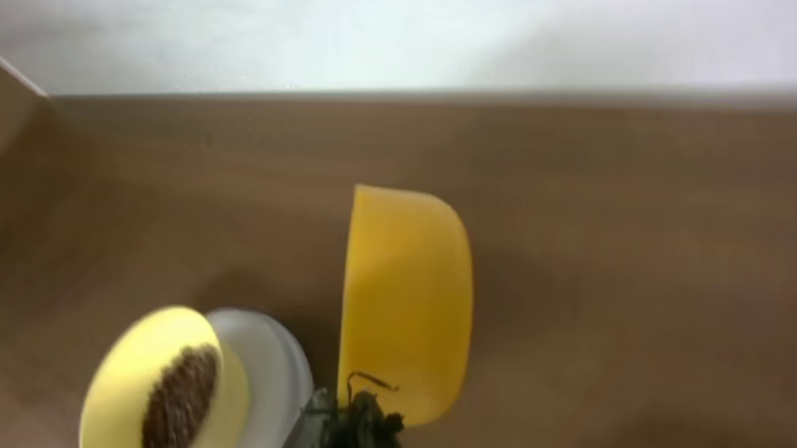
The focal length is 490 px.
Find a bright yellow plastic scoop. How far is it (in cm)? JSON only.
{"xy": [405, 339], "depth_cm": 10.5}
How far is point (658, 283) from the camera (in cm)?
29.6
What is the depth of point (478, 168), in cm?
40.0
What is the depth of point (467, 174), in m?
0.402
